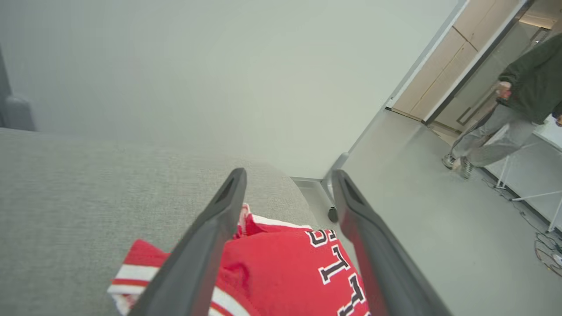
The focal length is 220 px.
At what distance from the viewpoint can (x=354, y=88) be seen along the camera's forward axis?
2.262 feet

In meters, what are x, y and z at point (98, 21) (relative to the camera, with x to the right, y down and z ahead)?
(-0.343, -0.255, 0.390)

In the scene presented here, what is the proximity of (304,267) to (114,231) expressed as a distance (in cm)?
18.1

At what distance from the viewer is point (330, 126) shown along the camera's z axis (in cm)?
76.5

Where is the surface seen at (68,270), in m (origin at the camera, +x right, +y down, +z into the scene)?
(-0.169, 0.090, 0.164)

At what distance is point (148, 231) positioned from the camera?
0.22 metres

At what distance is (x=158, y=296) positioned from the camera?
0.176 feet

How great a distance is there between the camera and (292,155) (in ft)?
2.62

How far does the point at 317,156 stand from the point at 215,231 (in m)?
0.79

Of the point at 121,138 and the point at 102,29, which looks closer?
the point at 102,29

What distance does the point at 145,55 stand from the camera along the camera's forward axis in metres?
0.45

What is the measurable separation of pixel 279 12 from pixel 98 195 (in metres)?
0.49

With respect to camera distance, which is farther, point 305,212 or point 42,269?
point 305,212

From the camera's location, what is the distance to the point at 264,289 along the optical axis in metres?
0.16

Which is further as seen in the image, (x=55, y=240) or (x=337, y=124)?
(x=337, y=124)

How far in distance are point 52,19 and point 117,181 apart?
37.5cm

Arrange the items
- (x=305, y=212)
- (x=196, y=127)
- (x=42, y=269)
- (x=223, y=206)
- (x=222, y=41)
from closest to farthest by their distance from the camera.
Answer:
(x=223, y=206), (x=42, y=269), (x=305, y=212), (x=222, y=41), (x=196, y=127)

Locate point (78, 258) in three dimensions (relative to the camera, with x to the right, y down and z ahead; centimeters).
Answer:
(-16.8, 8.4, 17.3)

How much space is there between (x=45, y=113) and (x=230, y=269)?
1.954 feet

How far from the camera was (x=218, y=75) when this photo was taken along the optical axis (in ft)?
1.73

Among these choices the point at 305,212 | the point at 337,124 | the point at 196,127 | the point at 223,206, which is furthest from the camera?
the point at 337,124

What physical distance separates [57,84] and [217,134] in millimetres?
355

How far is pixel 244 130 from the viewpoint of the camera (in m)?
0.66
